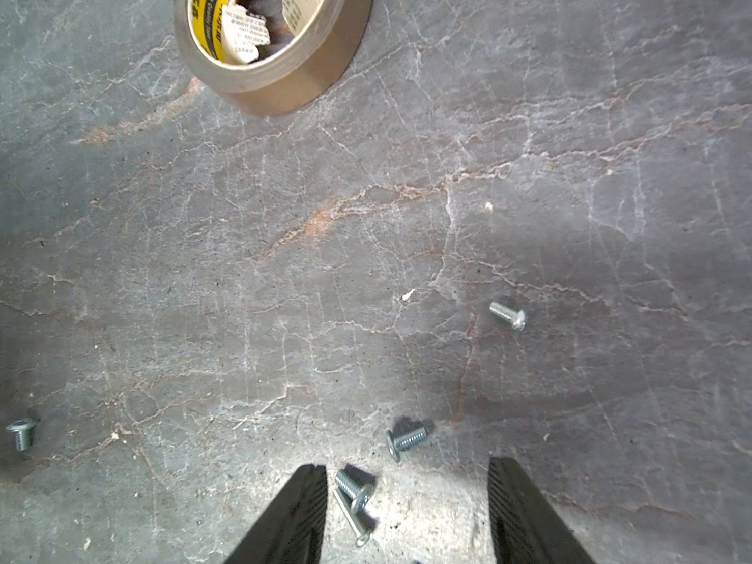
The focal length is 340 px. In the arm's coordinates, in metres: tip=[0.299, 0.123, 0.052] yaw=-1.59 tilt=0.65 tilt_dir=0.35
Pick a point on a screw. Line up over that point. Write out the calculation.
Screw: pixel (358, 492)
Going straight down, the gripper lands at: (437, 445)
Offset right in the image ≈ -0.032 m
Offset up in the image ≈ -0.018 m
Image right, in the arm's axes = (cos(yaw), sin(yaw)) = (cos(-1.59), sin(-1.59)) = (-0.019, -1.000)
Image up, in the arm's axes = (-sin(yaw), cos(yaw)) = (1.000, -0.019)
Move = offset right × image right + offset up × image up = -0.032 × (-0.019, -1.000) + (-0.018) × (1.000, -0.019) = (-0.017, 0.032) m
Goal = tip + move = (0.299, 0.123) + (-0.017, 0.032) = (0.282, 0.155) m
Length of the move = √((-0.017)² + 0.032²) = 0.036 m
Lined up already (within 0.02 m)? 0.036 ≥ 0.02, so no
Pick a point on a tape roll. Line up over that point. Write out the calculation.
Tape roll: pixel (273, 85)
Going straight down, the gripper lands at: (437, 445)
Offset right in the image ≈ -0.073 m
Offset up in the image ≈ 0.147 m
Image right, in the arm's axes = (cos(yaw), sin(yaw)) = (cos(-1.59), sin(-1.59)) = (-0.019, -1.000)
Image up, in the arm's axes = (-sin(yaw), cos(yaw)) = (1.000, -0.019)
Move = offset right × image right + offset up × image up = -0.073 × (-0.019, -1.000) + 0.147 × (1.000, -0.019) = (0.148, 0.070) m
Goal = tip + move = (0.299, 0.123) + (0.148, 0.070) = (0.447, 0.193) m
Length of the move = √(0.148² + 0.070²) = 0.164 m
Lined up already (within 0.02 m)? 0.164 ≥ 0.02, so no
